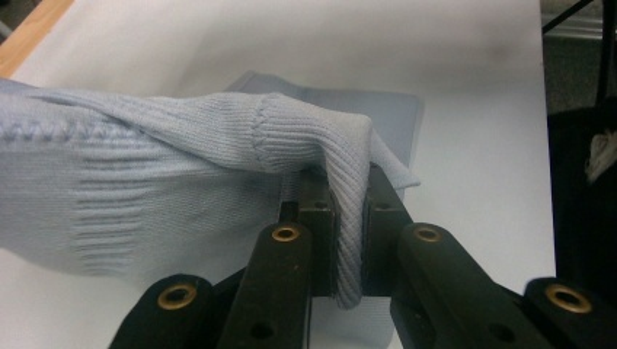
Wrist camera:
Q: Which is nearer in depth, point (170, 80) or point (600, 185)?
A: When point (170, 80) and point (600, 185) are compared by distance to the camera, the closer is point (600, 185).
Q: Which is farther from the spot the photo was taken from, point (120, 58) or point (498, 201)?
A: Looking at point (120, 58) and point (498, 201), the one further back is point (120, 58).
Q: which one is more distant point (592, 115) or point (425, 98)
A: Depth comparison of point (592, 115) and point (425, 98): the farther is point (592, 115).
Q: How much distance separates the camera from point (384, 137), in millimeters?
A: From where the picture was taken, point (384, 137) is about 224 mm away.
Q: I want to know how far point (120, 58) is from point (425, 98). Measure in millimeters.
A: The estimated distance from point (425, 98) to point (120, 58) is 304 mm.
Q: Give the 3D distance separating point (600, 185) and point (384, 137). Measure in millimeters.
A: The distance separating point (600, 185) and point (384, 137) is roughly 168 mm.
